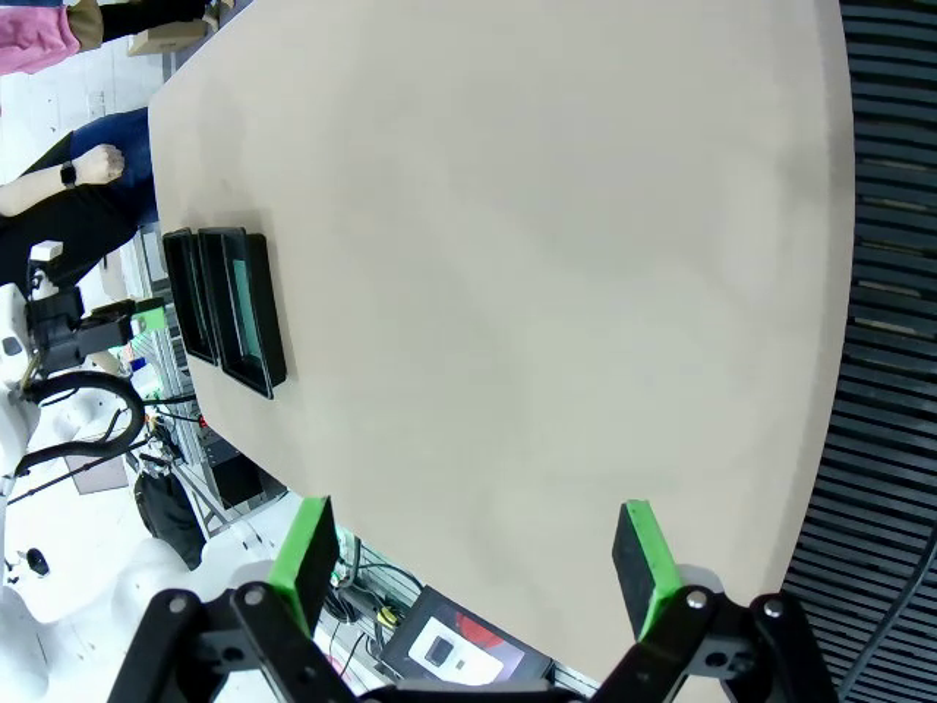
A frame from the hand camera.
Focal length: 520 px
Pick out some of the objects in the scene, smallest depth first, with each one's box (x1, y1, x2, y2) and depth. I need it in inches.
- black plastic tray: [198, 228, 285, 398], 22.4 in
- black plastic tray: [163, 228, 218, 365], 27.3 in
- cardboard box: [127, 21, 208, 56], 81.7 in

